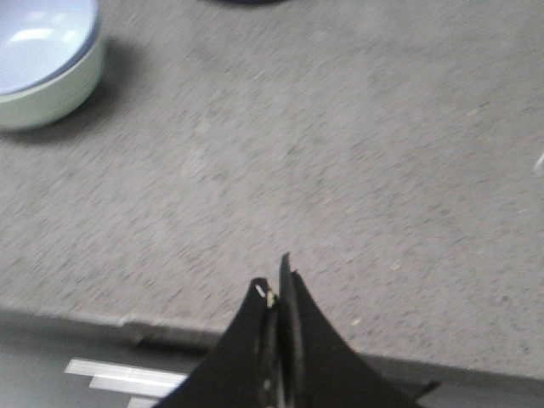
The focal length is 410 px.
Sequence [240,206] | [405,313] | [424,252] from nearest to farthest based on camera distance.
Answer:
[405,313] → [424,252] → [240,206]

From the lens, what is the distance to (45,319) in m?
0.268

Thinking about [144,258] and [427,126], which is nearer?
[144,258]

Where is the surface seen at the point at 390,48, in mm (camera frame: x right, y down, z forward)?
(107, -136, 389)

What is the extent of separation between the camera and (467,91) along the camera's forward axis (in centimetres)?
35.4

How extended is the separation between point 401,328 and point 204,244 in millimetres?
134

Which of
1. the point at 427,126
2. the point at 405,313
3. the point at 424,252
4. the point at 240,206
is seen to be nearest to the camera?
the point at 405,313

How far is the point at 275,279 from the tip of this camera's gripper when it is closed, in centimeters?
14.8

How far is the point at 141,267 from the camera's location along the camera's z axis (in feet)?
0.894

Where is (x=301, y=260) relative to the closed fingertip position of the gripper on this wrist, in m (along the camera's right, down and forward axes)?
(0.016, 0.011, 0.153)

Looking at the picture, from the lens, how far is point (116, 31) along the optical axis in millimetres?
415

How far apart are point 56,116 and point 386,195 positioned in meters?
0.260

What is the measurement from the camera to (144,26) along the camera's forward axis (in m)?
0.418

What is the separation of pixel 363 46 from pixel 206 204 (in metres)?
0.218

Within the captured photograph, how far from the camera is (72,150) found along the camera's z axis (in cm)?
33.0

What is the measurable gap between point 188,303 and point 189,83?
201mm

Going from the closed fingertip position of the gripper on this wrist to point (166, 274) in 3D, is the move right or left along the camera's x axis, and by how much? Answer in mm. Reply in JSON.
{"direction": "left", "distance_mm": 71}

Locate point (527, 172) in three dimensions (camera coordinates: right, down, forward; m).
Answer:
(0.183, -0.017, 0.305)

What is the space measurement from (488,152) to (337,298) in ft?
0.547

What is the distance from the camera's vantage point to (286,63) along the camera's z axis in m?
0.381

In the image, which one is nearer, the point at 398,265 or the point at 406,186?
the point at 398,265

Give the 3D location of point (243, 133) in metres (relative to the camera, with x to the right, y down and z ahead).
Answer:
(-0.025, -0.049, 0.335)

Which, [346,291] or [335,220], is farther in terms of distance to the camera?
[335,220]

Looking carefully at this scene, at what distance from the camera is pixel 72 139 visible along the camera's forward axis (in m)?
0.337

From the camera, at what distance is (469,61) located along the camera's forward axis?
0.375 m

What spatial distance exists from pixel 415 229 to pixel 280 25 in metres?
0.247

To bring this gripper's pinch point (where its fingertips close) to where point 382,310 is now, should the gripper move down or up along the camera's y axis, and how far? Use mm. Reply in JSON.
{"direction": "down", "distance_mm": 37}
